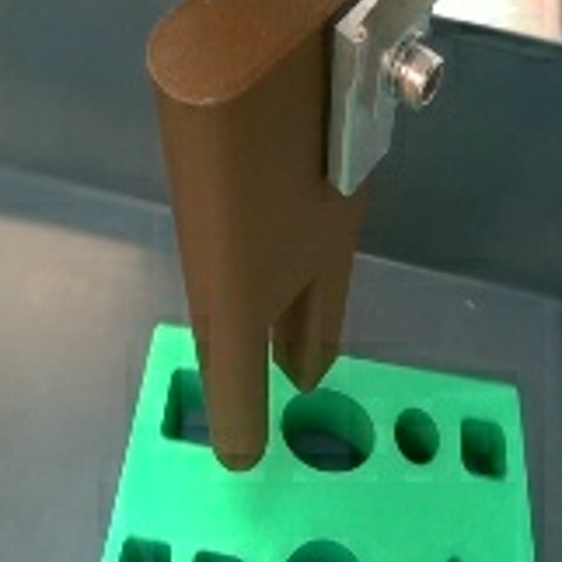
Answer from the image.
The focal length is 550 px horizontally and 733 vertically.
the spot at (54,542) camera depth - 35 cm
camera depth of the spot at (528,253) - 41 cm
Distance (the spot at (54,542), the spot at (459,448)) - 25 cm
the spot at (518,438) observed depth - 33 cm
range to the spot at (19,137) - 44 cm
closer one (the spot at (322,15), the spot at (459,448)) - the spot at (322,15)
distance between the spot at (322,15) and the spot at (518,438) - 28 cm
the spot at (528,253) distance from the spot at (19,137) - 41 cm
